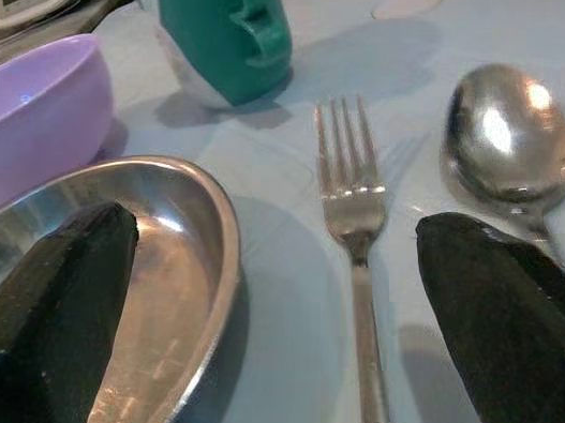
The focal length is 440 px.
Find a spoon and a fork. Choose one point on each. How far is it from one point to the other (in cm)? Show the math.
Spoon: pixel (506, 136), depth ≈ 14.6 cm
Fork: pixel (353, 211), depth ≈ 16.3 cm
Difference in the image plane ≈ 5.4 cm
Depth difference = 16.3 - 14.6 = 1.7 cm
Distance = √(difference in the image plane² + depth difference²) = √(5.4² + 1.7²) = 5.7 cm
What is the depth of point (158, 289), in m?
0.170
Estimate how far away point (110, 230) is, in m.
0.086
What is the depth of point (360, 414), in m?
0.116
